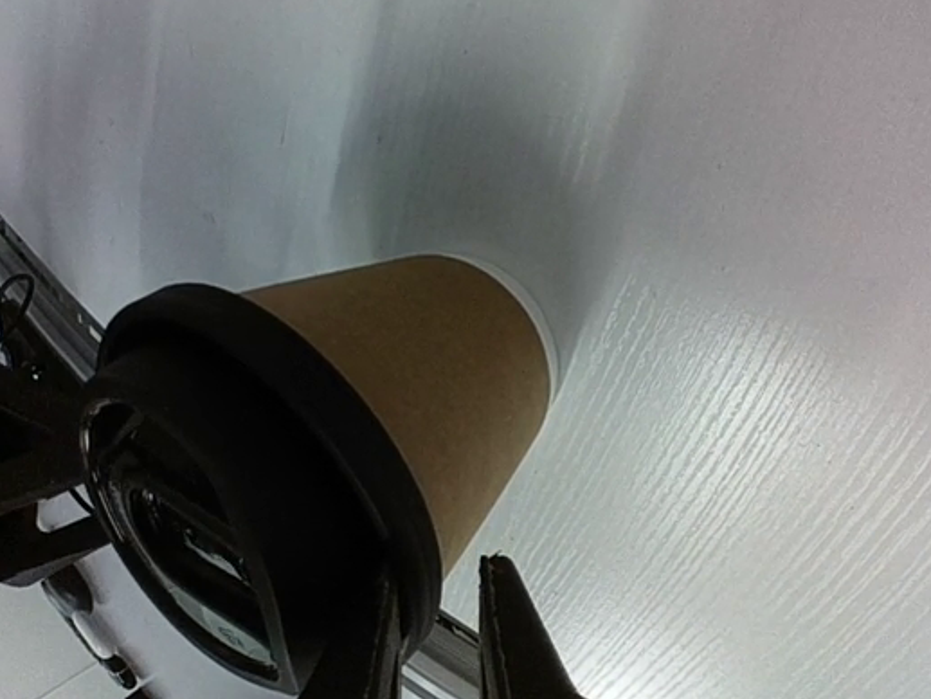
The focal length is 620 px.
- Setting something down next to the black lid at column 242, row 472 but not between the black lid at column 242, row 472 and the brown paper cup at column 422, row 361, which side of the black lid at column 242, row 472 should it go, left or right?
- Left.
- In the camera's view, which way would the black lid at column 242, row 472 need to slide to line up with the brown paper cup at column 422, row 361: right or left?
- Right.
